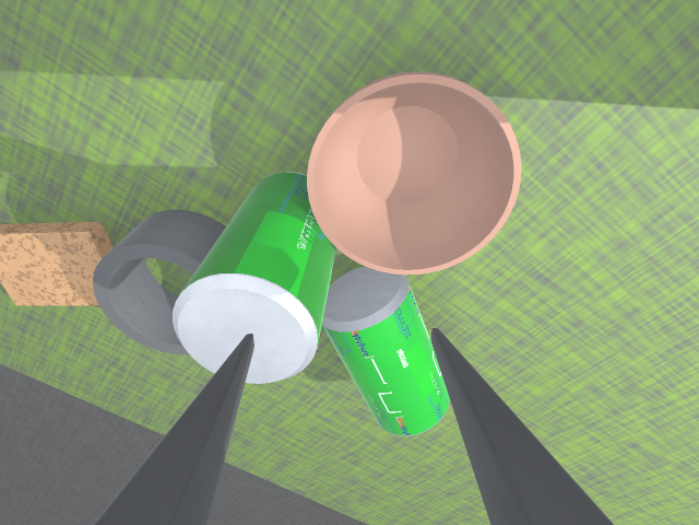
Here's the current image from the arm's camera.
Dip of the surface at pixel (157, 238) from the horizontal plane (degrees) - 90 degrees
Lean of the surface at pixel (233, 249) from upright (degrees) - 0 degrees
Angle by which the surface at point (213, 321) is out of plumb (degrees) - 90 degrees
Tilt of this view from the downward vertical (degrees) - 34 degrees
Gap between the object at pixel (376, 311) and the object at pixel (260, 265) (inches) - 0.8 in
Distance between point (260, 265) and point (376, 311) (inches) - 3.8 in
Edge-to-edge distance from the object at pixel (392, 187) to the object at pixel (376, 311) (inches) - 0.8 in
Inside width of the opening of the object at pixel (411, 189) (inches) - 3.9 in
